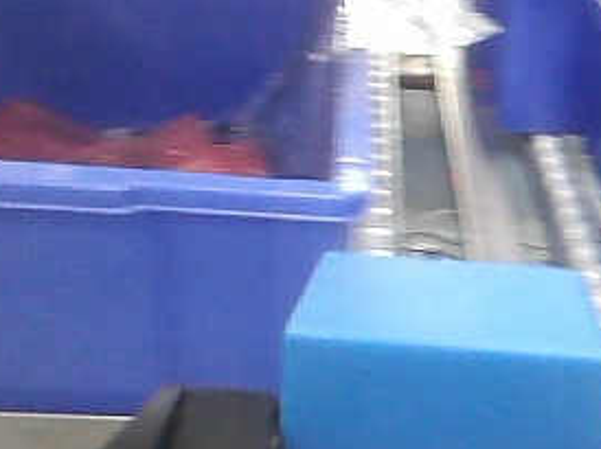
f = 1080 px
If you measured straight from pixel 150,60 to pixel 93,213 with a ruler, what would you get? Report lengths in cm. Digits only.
45.2
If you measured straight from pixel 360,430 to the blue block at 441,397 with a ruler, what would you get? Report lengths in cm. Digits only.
1.0
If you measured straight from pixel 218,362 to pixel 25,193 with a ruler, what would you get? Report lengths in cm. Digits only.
14.3
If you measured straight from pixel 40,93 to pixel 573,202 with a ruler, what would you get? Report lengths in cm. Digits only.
47.6
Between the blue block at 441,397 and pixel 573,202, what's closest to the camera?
blue block at 441,397
